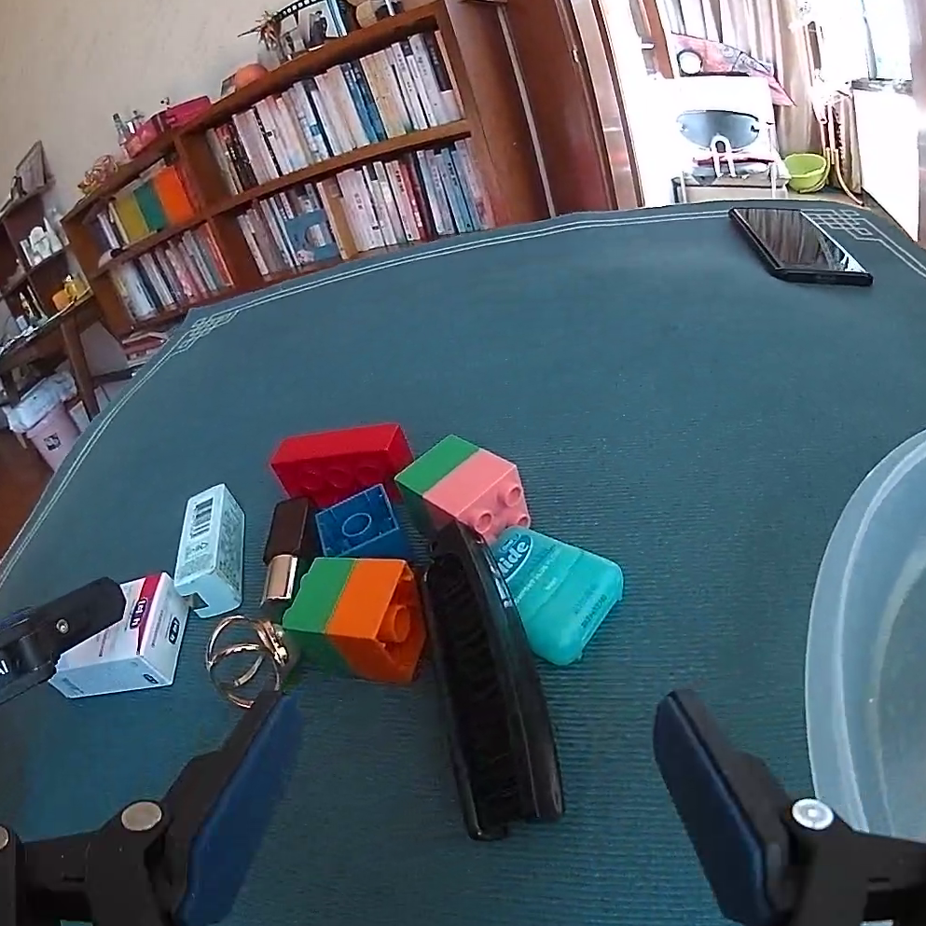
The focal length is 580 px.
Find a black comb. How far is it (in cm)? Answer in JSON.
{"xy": [491, 694], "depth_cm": 15.7}
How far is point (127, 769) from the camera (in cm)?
19.1
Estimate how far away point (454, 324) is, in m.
0.368
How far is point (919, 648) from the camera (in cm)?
14.0
